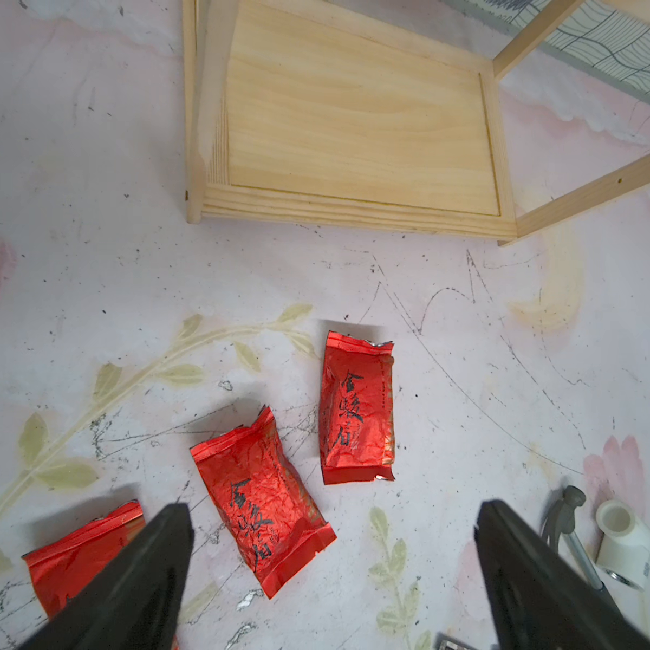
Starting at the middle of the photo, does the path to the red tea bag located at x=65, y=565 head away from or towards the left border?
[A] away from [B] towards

[B] towards

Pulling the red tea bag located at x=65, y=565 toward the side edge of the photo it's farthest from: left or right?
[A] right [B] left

[A] right

